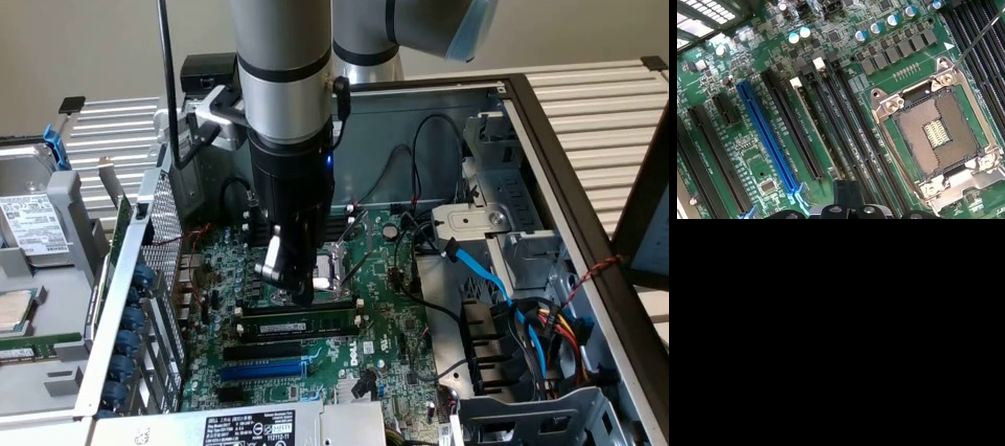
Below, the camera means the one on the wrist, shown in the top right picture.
Judging by the image, how wide do you think the open CPU socket @ (935,134) is?
(A) 10 inches
(B) 3 inches
(C) 5 inches
B
